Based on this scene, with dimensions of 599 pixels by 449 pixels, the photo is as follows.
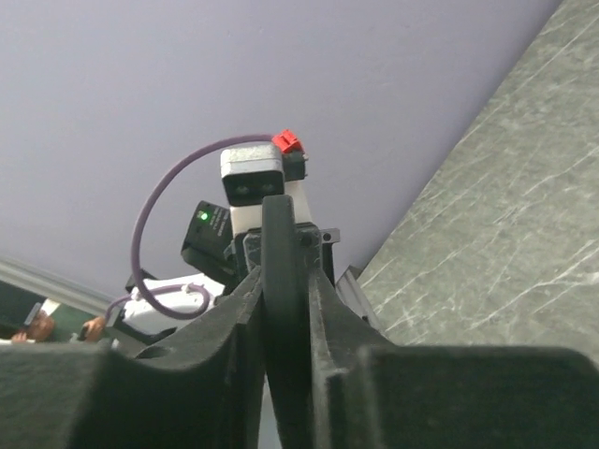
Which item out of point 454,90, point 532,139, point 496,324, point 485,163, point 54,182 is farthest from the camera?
point 454,90

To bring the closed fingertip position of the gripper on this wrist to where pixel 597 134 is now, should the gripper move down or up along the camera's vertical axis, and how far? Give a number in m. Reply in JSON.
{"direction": "up", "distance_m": 0.134}

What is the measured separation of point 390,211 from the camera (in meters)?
0.850

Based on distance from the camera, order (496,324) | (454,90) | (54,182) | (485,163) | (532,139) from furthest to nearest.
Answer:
(454,90) > (54,182) > (485,163) > (532,139) > (496,324)

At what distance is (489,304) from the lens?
1.754 feet

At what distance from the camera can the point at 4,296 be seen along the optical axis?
84.8 centimetres

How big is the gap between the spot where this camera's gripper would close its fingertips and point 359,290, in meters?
0.687

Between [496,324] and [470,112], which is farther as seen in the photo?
[470,112]

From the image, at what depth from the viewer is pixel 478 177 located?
2.205ft

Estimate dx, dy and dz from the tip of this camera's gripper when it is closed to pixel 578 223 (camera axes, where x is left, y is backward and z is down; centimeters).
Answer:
(-33.9, -32.9, -2.0)

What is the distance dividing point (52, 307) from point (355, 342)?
1.019 m

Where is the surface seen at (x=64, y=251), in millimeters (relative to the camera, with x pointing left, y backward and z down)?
(445, -769, 50)

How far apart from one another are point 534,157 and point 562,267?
19.3 cm

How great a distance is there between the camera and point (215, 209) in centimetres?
37.4

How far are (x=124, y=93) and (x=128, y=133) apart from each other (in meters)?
0.067

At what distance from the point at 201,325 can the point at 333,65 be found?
709 mm

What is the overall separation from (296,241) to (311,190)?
0.679 meters

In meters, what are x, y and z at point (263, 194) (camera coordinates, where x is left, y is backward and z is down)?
(0.026, -0.289, -0.022)

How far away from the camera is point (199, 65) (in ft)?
2.254

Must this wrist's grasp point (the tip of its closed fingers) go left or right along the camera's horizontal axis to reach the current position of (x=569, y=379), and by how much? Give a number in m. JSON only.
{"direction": "right", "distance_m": 0.025}

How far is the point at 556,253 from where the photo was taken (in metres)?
0.487

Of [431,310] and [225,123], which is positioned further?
[225,123]

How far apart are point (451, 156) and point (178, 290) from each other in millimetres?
555

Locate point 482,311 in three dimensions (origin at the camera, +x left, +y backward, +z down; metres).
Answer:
(-0.245, -0.539, 0.117)

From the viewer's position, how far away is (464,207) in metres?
0.668

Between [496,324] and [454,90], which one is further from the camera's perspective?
[454,90]

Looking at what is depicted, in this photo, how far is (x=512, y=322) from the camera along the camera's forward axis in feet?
1.620
